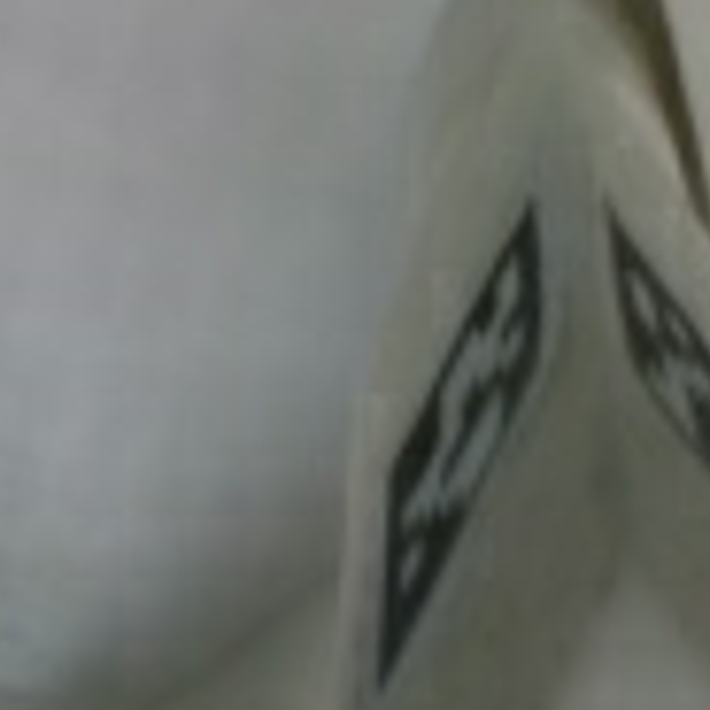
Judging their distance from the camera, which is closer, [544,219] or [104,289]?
[544,219]

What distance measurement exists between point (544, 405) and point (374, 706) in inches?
0.76

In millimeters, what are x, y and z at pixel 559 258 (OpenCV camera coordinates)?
(16, -4, 93)

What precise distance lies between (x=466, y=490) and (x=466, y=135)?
0.042 metres

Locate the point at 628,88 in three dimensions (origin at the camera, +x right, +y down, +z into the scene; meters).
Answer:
(0.029, -0.016, 0.128)

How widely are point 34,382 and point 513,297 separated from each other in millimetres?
87

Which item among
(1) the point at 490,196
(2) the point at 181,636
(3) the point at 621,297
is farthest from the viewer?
(2) the point at 181,636

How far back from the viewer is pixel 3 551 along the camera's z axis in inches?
6.82

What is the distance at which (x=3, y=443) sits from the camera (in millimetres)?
169

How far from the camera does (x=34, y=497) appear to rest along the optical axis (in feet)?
0.561

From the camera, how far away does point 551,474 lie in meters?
0.079

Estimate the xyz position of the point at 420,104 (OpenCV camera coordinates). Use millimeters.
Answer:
(8, -18, 151)

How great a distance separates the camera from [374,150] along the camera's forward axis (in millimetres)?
156

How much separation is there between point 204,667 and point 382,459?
0.224 ft

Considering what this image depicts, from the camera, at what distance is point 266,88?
6.11 inches

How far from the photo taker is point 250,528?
0.170 metres

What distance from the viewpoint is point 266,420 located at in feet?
0.545

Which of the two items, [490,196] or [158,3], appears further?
[158,3]

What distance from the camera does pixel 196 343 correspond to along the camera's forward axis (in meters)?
0.164

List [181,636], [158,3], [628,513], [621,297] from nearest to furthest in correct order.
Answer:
1. [628,513]
2. [621,297]
3. [158,3]
4. [181,636]

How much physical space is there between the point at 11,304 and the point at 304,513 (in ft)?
0.134

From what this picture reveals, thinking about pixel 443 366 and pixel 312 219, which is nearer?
pixel 443 366

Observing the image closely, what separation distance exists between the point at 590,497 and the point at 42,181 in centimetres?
10.4
